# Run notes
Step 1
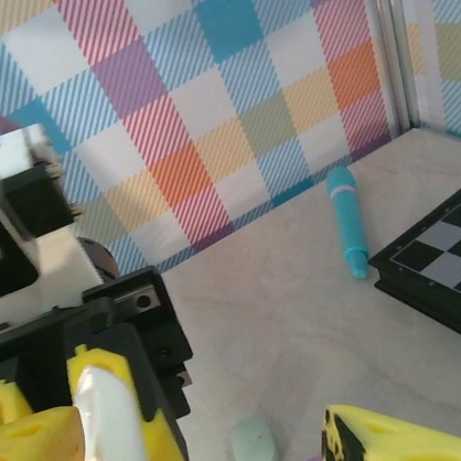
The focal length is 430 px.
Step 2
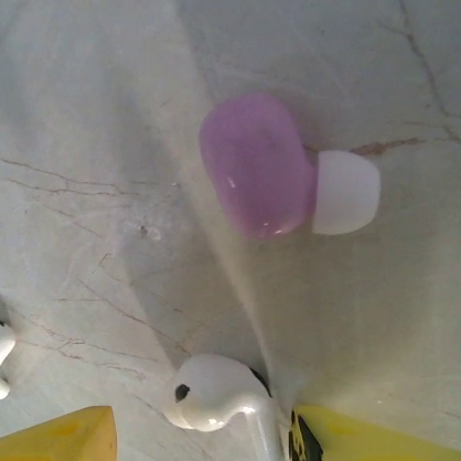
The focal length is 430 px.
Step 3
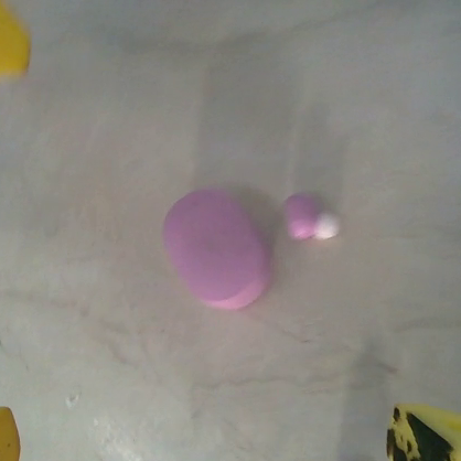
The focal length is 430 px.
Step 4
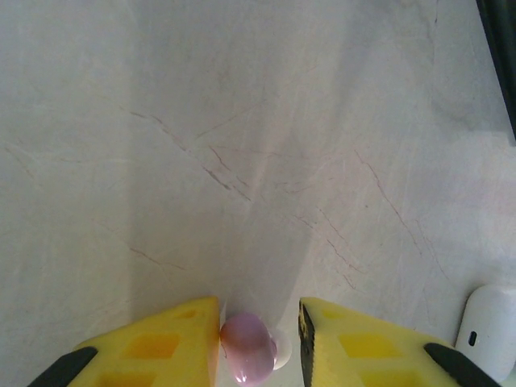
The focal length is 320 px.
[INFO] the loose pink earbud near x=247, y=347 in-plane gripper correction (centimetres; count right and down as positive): [-0.3, 0.7]
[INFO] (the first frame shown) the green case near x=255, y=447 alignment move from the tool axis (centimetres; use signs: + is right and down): [5.6, 26.8]
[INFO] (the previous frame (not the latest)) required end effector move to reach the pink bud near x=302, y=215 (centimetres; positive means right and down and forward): [4.7, -0.6, 11.9]
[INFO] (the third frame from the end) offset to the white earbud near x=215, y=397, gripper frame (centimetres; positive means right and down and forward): [0.3, -0.9, 0.0]
